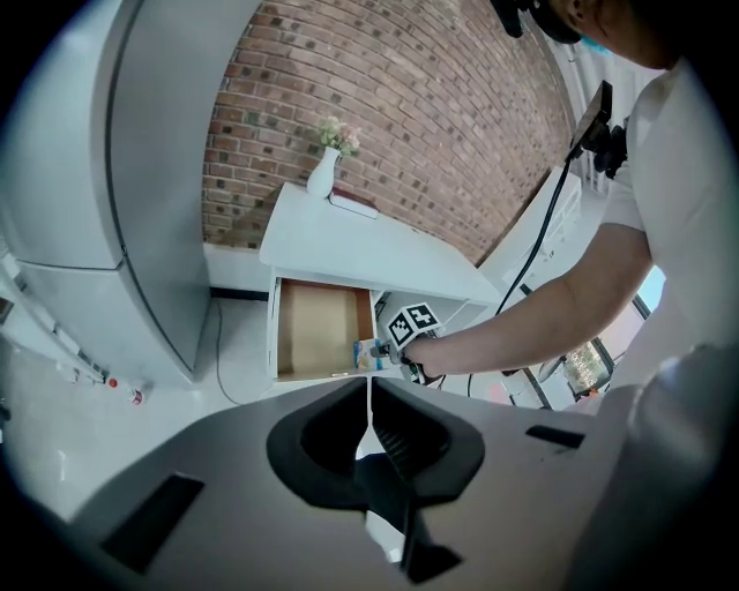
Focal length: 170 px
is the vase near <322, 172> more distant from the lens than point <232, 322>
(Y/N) N
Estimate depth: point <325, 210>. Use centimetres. 61.8
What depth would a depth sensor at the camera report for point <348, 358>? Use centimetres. 57.0
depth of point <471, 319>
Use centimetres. 112.9
